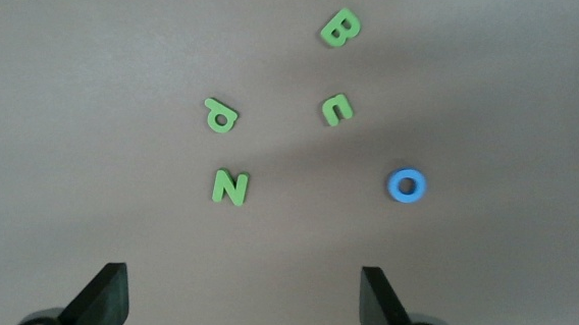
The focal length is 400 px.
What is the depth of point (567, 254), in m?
0.390
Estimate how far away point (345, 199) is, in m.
0.382
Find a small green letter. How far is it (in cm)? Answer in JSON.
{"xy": [334, 33], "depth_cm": 35.2}
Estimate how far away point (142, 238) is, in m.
0.391
